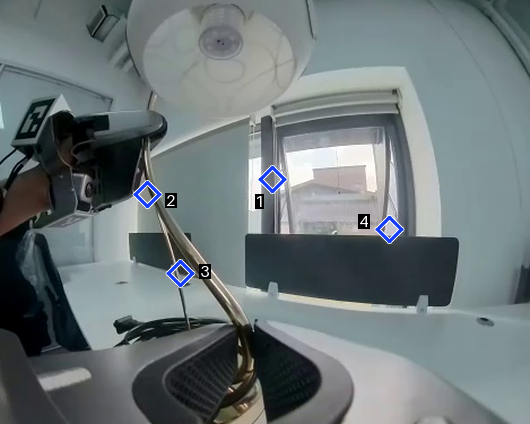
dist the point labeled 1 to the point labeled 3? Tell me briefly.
Approximately 76.2 centimetres.
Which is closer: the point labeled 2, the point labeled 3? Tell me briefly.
The point labeled 3 is nearer.
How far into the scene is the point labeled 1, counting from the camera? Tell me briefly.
I'd say 99.8 centimetres.
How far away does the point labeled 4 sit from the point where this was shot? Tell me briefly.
82.8 centimetres or so.
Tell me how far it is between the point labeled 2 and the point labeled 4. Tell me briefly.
About 185.2 centimetres.
